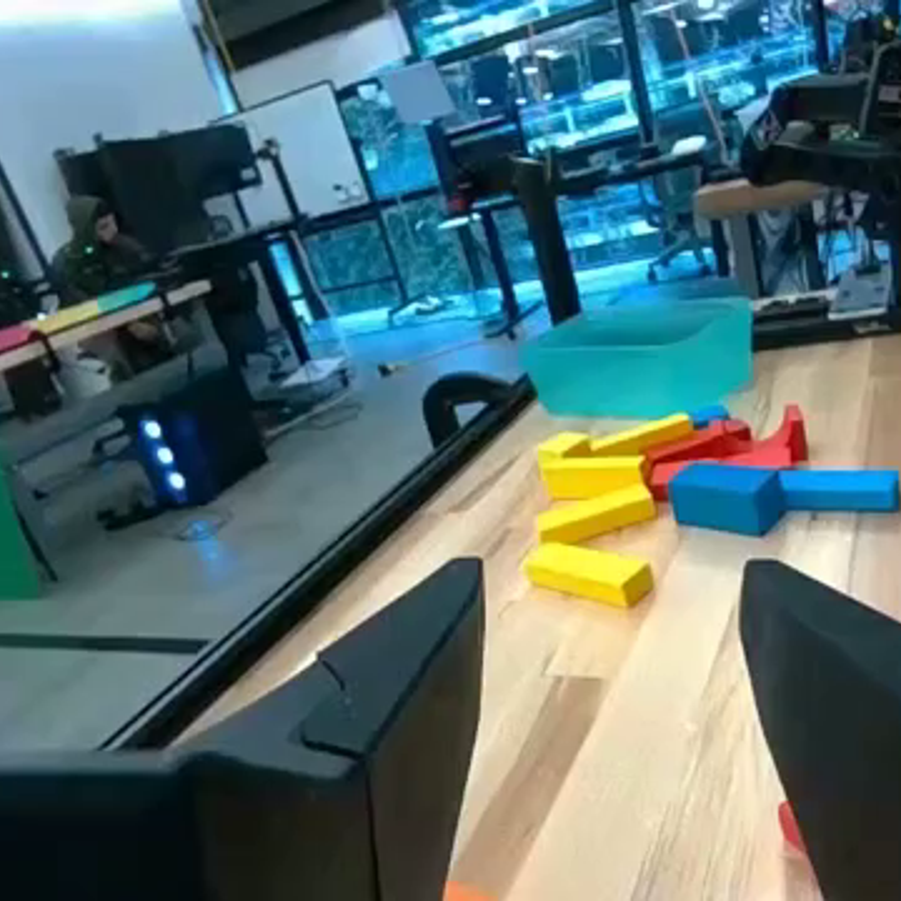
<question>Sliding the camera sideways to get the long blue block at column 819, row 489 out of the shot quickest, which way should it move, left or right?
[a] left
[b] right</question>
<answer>[a]</answer>
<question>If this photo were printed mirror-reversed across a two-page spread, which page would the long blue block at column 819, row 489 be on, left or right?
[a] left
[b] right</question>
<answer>[a]</answer>
